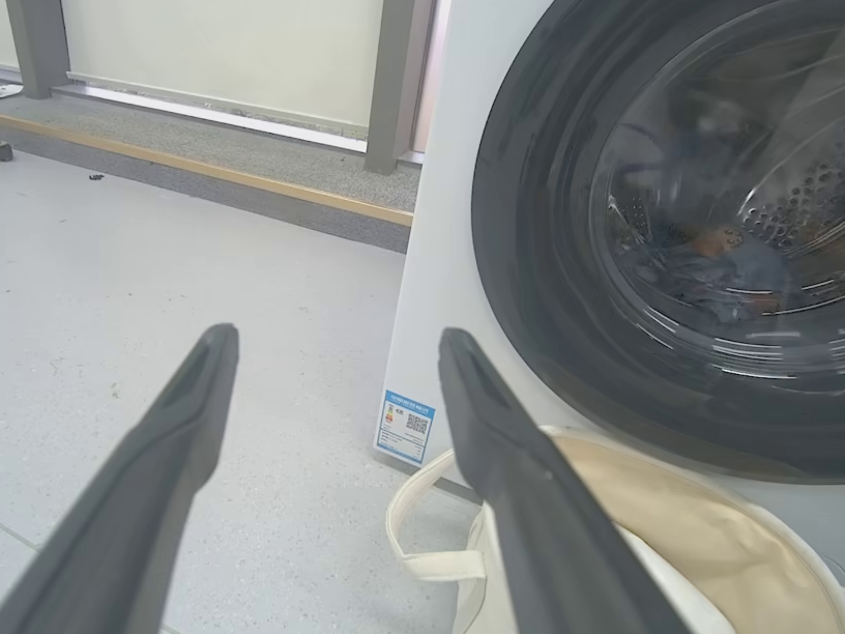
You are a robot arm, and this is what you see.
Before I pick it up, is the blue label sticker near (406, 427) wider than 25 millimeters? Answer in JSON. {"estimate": true}
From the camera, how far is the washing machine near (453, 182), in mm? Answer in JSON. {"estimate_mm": 452}
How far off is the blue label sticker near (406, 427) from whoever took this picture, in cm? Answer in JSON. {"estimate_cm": 61.2}
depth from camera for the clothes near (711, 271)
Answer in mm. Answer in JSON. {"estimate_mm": 468}
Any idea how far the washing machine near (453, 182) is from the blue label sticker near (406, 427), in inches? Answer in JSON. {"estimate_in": 12.2}
